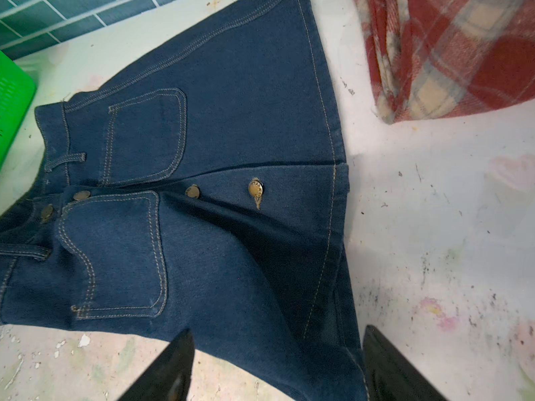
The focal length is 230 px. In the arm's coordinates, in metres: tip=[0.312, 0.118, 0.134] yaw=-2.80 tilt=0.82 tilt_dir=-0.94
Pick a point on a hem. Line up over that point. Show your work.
Hem: at (324, 301)
Where the gripper would land: (310, 310)
Error right in the picture ≈ 0.013 m
Error up in the picture ≈ 0.007 m
Picture right, in the arm's axes = (cos(yaw), sin(yaw)) = (cos(-2.80), sin(-2.80)) = (-0.942, -0.335)
Picture up, in the arm's axes = (-sin(yaw), cos(yaw)) = (0.335, -0.942)
Move = error right · picture right + error up · picture up = 0.013 · (-0.942, -0.335) + 0.007 · (0.335, -0.942) = (-0.010, -0.011) m
Goal = tip + move = (0.312, 0.118) + (-0.010, -0.011) = (0.302, 0.107) m
Distance to move = √((-0.010)² + (-0.011)²) = 0.015 m
Already lined up (within 0.02 m)? 0.015 < 0.02, so yes
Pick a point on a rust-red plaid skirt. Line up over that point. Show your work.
Rust-red plaid skirt: at (469, 56)
Where the gripper would land: (310, 310)
Error right in the picture ≈ 0.154 m
Error up in the picture ≈ 0.201 m
Picture right, in the arm's axes = (cos(yaw), sin(yaw)) = (cos(-2.80), sin(-2.80)) = (-0.942, -0.335)
Picture up, in the arm's axes = (-sin(yaw), cos(yaw)) = (0.335, -0.942)
Move = error right · picture right + error up · picture up = 0.154 · (-0.942, -0.335) + 0.201 · (0.335, -0.942) = (-0.078, -0.241) m
Goal = tip + move = (0.312, 0.118) + (-0.078, -0.241) = (0.234, -0.123) m
Distance to move = √((-0.078)² + (-0.241)²) = 0.253 m
Already lined up (within 0.02 m)? 0.253 ≥ 0.02, so no
